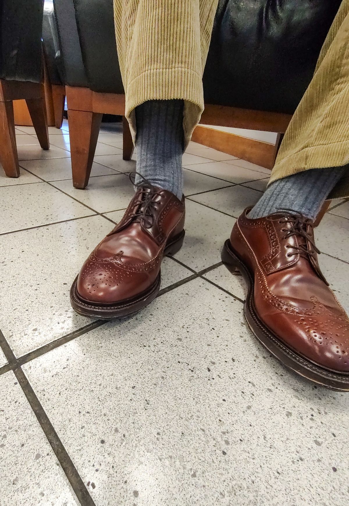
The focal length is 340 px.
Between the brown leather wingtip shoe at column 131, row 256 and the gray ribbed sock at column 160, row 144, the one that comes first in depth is the brown leather wingtip shoe.
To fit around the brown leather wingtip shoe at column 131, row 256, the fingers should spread 9.5 cm.
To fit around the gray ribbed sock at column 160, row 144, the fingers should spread 7.8 cm.
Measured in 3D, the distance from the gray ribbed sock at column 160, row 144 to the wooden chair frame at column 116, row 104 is 28.3 cm.
